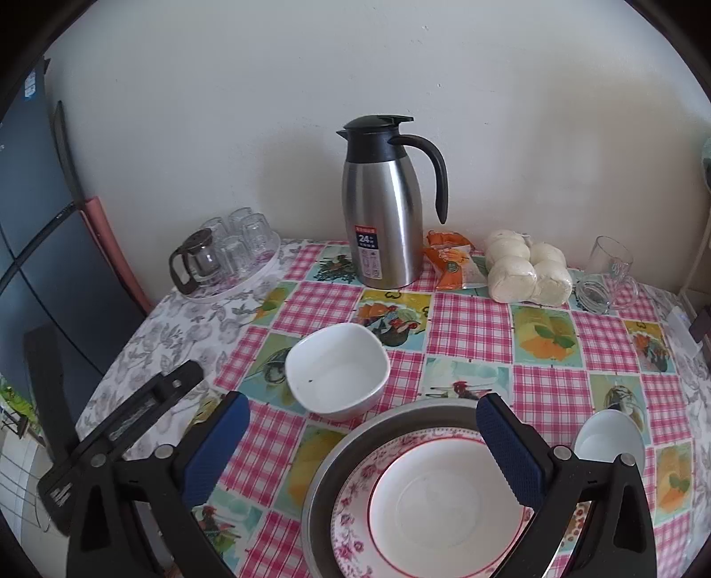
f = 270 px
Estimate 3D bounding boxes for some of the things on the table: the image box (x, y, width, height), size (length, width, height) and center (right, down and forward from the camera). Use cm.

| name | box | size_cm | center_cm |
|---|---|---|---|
| small white bowl | [285, 323, 105, 98] | [11.4, 11.2, 6.1] | [-1.7, 10.4, 30.5] |

